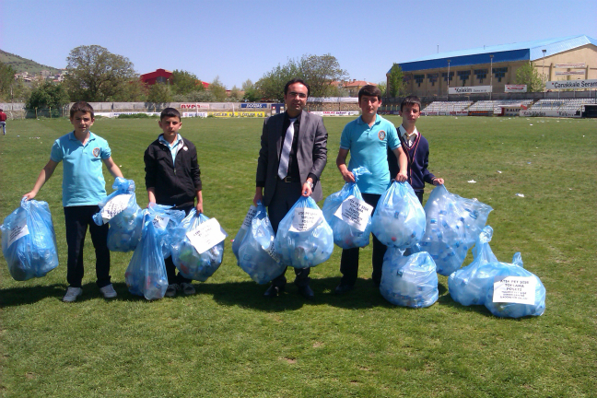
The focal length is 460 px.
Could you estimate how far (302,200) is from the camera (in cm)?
370

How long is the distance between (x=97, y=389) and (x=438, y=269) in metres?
2.88

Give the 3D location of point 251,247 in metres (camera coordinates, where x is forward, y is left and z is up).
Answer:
(3.89, 0.40, -0.41)

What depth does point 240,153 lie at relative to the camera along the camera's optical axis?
15.0m

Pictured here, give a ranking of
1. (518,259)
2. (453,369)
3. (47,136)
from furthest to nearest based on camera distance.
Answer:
(47,136)
(518,259)
(453,369)

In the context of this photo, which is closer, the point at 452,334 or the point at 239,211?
the point at 452,334

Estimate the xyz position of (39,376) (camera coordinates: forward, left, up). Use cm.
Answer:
(288, 162, -111)

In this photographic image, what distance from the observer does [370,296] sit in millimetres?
4188

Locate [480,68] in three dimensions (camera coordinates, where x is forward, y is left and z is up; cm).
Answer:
(7356, -2908, 2084)

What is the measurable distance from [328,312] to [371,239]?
2534 mm

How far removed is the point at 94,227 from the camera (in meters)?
4.13

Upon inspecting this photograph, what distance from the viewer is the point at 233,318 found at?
146 inches

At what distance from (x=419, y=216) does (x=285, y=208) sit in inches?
45.0

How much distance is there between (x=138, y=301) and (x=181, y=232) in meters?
0.73

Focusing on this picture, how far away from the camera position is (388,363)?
3.00 m

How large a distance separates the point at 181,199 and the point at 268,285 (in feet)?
3.90

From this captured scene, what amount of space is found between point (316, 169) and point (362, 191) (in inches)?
18.8

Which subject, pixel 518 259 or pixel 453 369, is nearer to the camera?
pixel 453 369

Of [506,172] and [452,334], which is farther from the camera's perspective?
[506,172]

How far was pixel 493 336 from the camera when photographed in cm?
333

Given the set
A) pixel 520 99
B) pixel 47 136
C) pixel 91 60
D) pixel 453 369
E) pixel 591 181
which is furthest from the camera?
pixel 91 60

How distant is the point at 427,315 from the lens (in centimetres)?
371

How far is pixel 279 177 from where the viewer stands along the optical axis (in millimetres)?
3986
